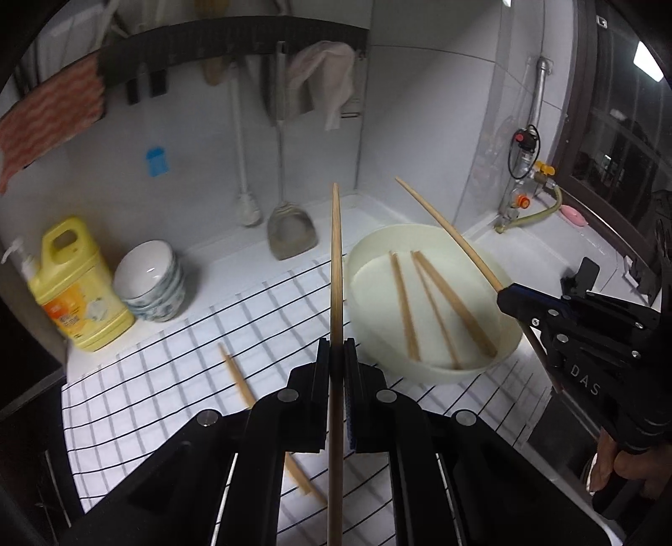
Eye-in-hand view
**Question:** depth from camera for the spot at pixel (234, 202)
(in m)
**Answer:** Approximately 0.430 m.

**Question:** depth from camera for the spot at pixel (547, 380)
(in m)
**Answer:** Approximately 0.308 m.

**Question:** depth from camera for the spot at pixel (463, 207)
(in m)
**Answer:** Approximately 0.426 m.

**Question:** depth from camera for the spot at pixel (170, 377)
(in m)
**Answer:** Approximately 0.292 m.

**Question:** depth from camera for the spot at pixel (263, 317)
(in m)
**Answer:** Approximately 0.378 m.

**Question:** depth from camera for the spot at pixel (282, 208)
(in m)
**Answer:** Approximately 0.432 m.

